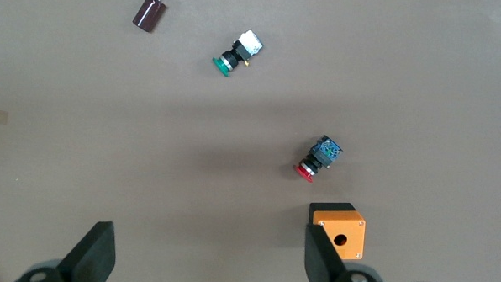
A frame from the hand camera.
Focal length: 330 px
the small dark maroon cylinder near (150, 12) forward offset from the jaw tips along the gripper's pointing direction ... 14.0 inches.
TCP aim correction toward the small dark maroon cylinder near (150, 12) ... Left by 4.5 inches, up by 6.8 inches.
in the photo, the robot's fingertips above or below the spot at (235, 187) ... Below.
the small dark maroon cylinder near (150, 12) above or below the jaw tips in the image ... Above.
